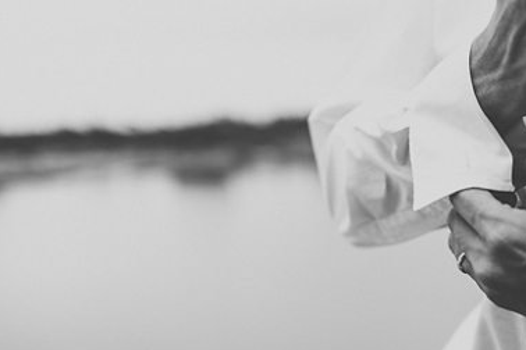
### Not the length, the width: how wide is the shirt cuff near (454,136)?
Around 65 millimetres

### How far into the scene is the shirt cuff near (454,136), counting from the camera?
Around 865 millimetres

